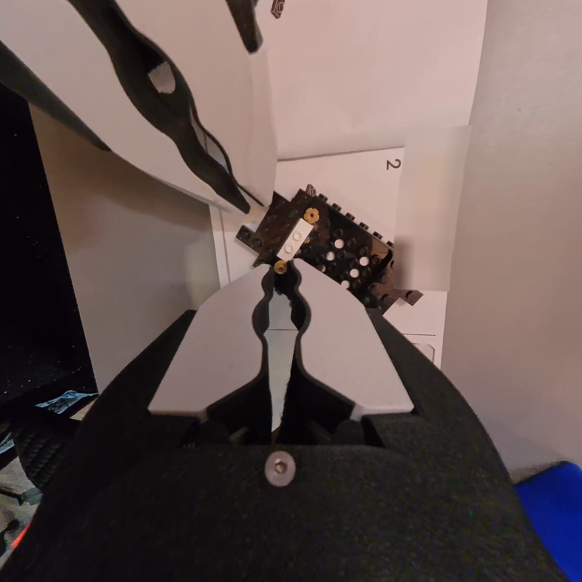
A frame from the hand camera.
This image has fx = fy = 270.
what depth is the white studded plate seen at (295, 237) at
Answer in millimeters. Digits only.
141
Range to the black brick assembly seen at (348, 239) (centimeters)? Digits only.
14.0
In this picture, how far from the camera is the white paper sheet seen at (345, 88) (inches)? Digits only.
4.8
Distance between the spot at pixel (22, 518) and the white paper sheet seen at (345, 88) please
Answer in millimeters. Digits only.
2954
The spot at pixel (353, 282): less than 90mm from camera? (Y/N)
N
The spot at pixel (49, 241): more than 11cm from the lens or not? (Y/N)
Y
